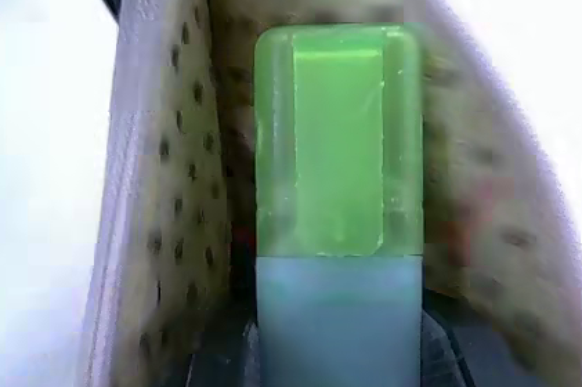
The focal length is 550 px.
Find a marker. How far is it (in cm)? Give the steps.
Position in the image: (338, 196)
Edges: (258, 311), (419, 310)
Span in pixels = √((419 - 258)² + (311 - 310)²) = 161 px
Real span ≈ 2.4 cm
Distance from the camera = focal length · real span / span in pixels = 550 · 2.4 / 161 = 8.2 cm
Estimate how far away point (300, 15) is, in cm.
8.9
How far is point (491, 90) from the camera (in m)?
0.079
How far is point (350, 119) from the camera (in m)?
0.079
